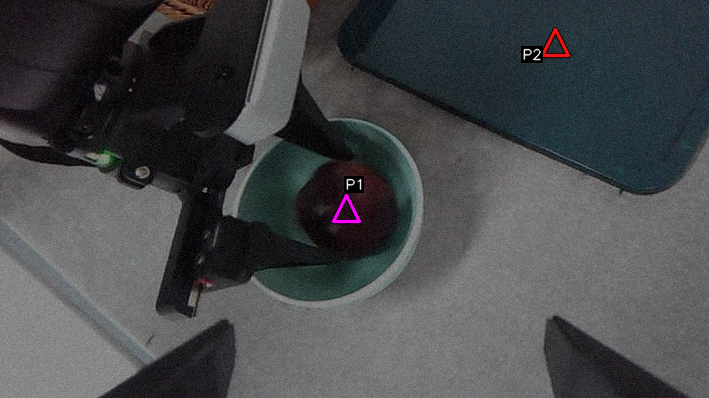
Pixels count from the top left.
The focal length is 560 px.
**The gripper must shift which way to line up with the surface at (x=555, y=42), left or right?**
Should be right.

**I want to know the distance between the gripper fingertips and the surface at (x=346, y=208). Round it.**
20 centimeters.

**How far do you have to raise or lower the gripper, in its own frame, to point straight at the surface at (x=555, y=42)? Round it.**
A correction of 3 centimeters up.

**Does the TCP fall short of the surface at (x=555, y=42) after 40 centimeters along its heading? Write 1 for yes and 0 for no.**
0

